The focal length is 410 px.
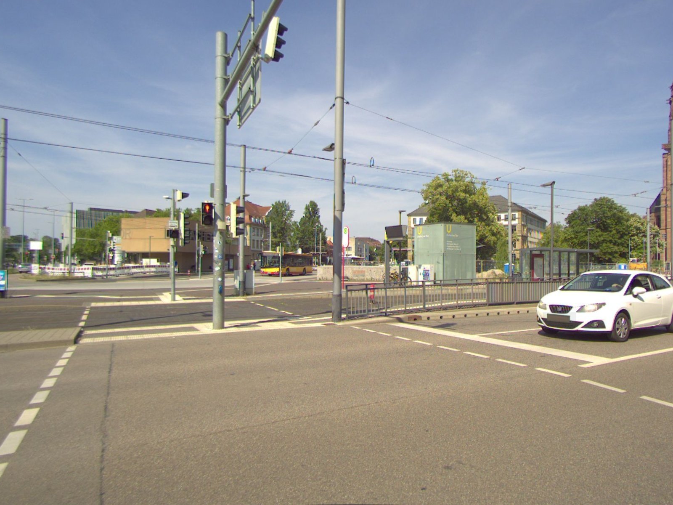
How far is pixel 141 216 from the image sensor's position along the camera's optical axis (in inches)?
2373

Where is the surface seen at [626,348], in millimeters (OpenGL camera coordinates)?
(4925, -1565, -6799)

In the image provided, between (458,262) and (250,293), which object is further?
(458,262)

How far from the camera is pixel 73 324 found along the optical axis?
9999mm

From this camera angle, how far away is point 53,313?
12977 mm

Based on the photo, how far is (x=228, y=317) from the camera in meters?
12.0

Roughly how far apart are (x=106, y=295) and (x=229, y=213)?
11105 millimetres

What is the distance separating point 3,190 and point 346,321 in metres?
18.1

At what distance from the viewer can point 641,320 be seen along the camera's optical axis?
8408 millimetres

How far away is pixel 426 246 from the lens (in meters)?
28.6

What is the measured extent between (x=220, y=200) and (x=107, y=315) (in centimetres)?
556

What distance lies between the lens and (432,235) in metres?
28.1

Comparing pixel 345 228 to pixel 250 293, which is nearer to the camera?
pixel 250 293

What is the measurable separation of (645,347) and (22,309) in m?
17.4

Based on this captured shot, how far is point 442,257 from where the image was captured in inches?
1082

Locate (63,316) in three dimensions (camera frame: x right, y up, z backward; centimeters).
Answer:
(-797, -179, -1251)

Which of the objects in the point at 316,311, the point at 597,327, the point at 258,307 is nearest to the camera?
the point at 597,327

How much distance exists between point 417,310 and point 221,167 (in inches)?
263

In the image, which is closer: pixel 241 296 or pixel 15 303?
pixel 15 303

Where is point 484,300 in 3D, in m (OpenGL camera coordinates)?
(5.20, -1.62, -14.29)

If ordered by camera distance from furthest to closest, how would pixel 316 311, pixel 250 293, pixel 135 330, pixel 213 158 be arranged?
pixel 250 293, pixel 316 311, pixel 213 158, pixel 135 330

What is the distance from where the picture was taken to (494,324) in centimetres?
1008

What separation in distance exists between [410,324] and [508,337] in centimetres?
248
